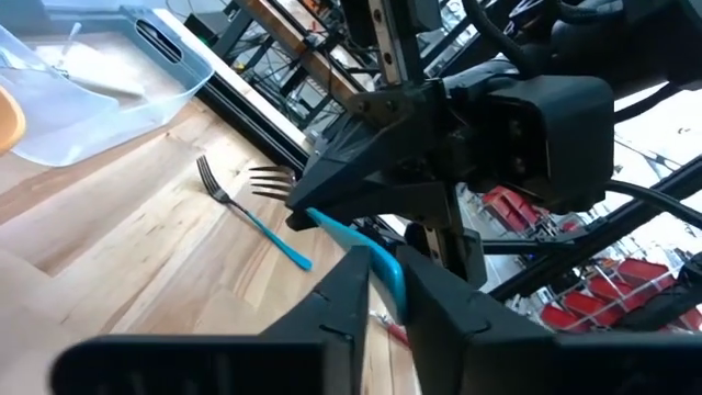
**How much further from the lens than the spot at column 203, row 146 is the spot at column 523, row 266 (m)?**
About 0.222 metres further away.

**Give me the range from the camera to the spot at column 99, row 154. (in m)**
Around 0.305 metres.

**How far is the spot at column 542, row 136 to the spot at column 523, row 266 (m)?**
roughly 0.577 metres

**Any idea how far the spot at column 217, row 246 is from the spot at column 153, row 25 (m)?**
About 0.296 metres.

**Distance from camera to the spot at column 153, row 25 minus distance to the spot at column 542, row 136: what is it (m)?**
By about 0.284 metres.

